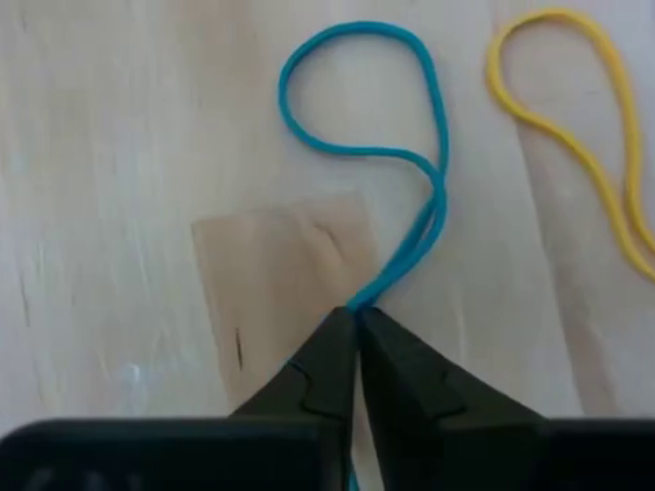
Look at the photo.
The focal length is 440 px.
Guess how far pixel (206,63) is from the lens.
Estimated at 3.8 inches.
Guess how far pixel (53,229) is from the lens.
Estimated at 3.6 inches.
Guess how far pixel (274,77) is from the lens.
Estimated at 3.8 inches.
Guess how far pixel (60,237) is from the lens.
Estimated at 3.6 inches.
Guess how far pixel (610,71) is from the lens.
Estimated at 4.1 inches.
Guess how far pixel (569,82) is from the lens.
Estimated at 4.1 inches.
